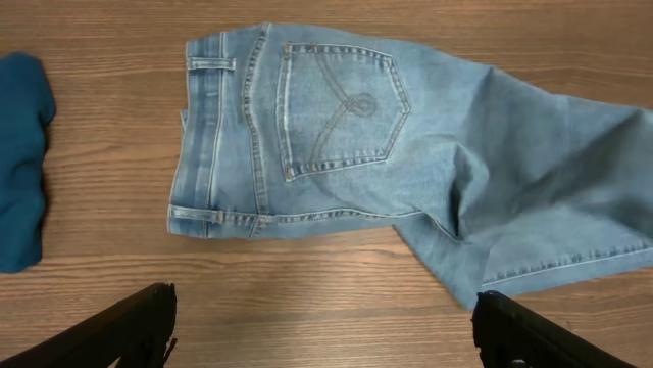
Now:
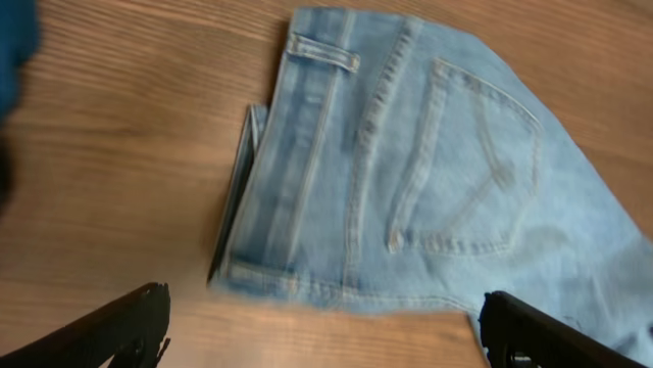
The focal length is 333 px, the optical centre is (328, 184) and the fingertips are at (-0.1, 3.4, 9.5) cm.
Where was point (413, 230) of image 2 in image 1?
[299, 162]
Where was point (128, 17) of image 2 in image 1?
[100, 81]
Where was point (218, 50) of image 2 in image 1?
[156, 84]
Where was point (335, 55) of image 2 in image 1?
[219, 63]
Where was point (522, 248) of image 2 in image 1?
[406, 157]
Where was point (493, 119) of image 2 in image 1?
[337, 67]
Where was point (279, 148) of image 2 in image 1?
[195, 130]
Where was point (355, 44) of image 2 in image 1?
[231, 52]
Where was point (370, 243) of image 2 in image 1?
[273, 179]
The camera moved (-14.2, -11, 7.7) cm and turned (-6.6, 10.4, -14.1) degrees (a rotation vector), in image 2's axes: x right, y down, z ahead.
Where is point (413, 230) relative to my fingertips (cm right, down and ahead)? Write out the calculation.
Match in image 1: (299, 162)
Lens distortion: small
Without the rotation = (299, 162) rotated by (6.6, -10.4, 14.1) degrees = (248, 108)
Parallax in x = 248 - 413 = -165 px
Pixels from centre = 248 - 328 = -80 px
Depth = (focal length × move right - pixels from centre × move ahead) / parallax = (333 × (-14.2) - (-80) × 7.7) / (-165) = (-4728.6 - (-616)) / (-165) = -4112.6 / (-165) = 24.9 cm
Right of the camera = (x - centre x) × depth / focal length = (413 - 328) × 24.9 / 333 = 6.4 cm
Down from the camera = (y - centre y) × depth / focal length = (230 - 184) × 24.9 / 333 = 3.4 cm
Offset = (right, down, depth) - fingertips = (6.4, 3.4, 24.9) - (-0.1, 3.4, 9.5) = (6.5, 0.0, 15.4) cm
If I closed now, would that point be between the fingertips? no
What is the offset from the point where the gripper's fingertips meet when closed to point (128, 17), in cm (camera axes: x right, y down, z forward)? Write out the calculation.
Match in image 1: (100, 81)
Lens distortion: small
Without the rotation = (100, 81) rotated by (6.6, -10.4, 14.1) degrees = (27, -57)
Parallax in x = 27 - 128 = -101 px
Pixels from centre = 27 - 328 = -301 px
Depth = (focal length × move right - pixels from centre × move ahead) / parallax = (333 × (-14.2) - (-301) × 7.7) / (-101) = (-4728.6 - (-2317.7)) / (-101) = -2410.9 / (-101) = 23.9 cm
Right of the camera ≈ -14.6 cm
Down from the camera ≈ -12.2 cm
Offset = (right, down, depth) - fingertips = (-14.6, -12.2, 23.9) - (-0.1, 3.4, 9.5) = (-14.5, -15.6, 14.4) cm
If I closed now, would that point be between the fingertips? no
